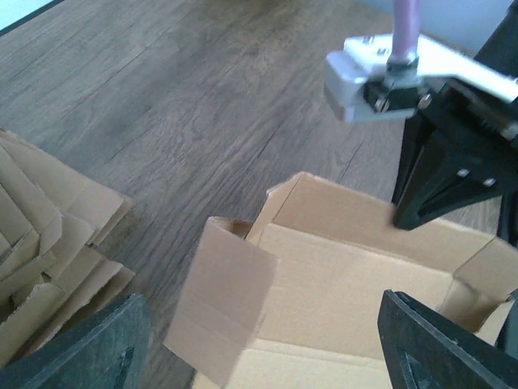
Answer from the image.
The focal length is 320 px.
Operator: Does reaching the box @ (x=278, y=308) mean moving the hand left or right? Tell me briefly.
Robot: Easy: right.
Operator: Tell me the along-axis distance from the gripper's tips to the box @ (x=278, y=308). Tell me briefly.
Robot: Estimated 10.5 cm.
